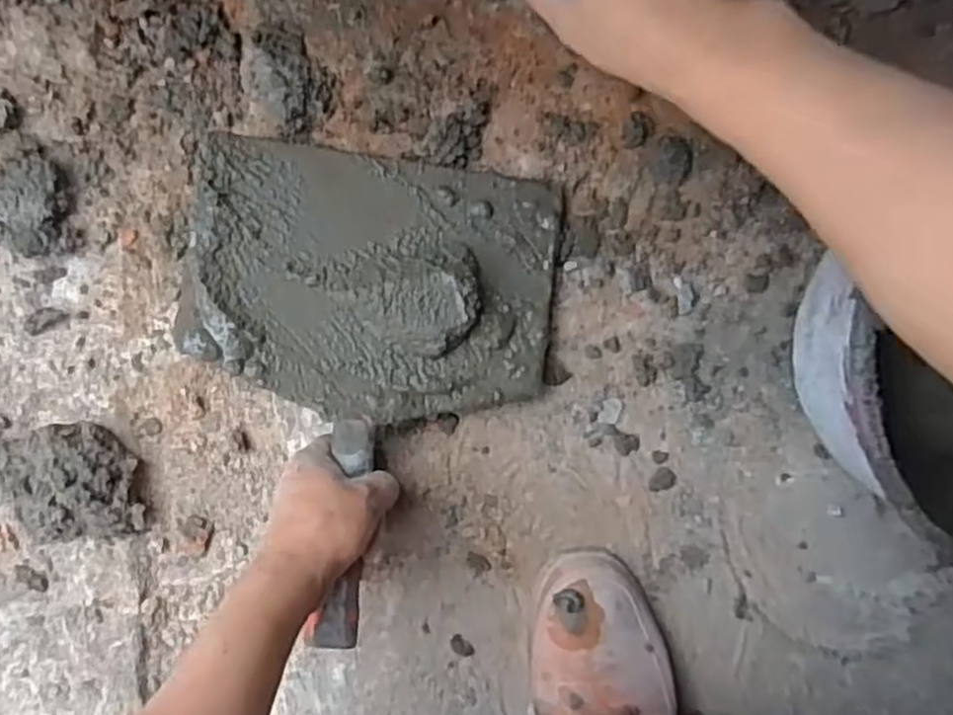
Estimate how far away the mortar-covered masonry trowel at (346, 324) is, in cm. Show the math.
Edges: (177, 311), (551, 307)
True size ≈ 24.8 cm
Apparent size = √((551 - 177)² + (311 - 307)²) = 374 px
Focal length ≈ 790 px
Depth = focal length · true size / apparent size = 790 · 24.8 / 374 = 52.4 cm
